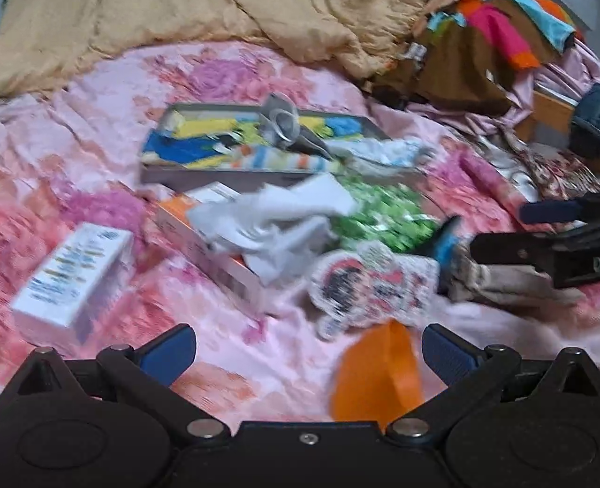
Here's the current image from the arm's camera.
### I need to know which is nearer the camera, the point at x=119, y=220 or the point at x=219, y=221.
The point at x=219, y=221

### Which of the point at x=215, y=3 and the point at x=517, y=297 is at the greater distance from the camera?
The point at x=215, y=3

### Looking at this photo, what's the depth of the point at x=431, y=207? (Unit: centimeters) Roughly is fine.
40 centimeters

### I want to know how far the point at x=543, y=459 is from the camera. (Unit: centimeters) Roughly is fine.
4 centimeters

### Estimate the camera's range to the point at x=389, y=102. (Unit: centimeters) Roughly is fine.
67 centimeters

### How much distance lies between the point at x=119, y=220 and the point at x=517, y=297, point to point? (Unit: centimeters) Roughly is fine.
38 centimeters

